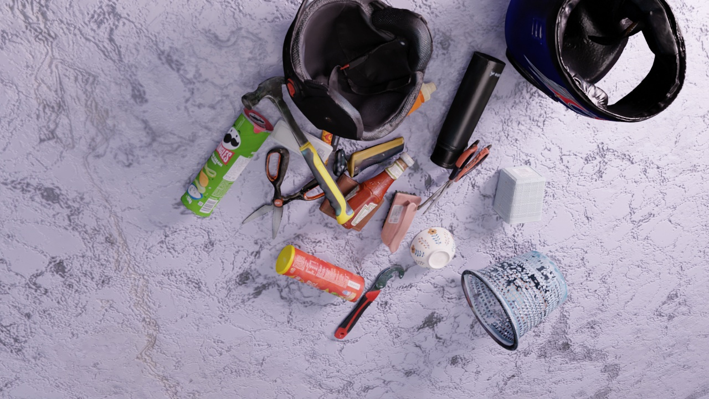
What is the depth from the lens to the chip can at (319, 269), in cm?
121.0
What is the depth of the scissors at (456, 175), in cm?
112.7
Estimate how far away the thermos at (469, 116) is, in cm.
107.4
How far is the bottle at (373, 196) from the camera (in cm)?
109.6
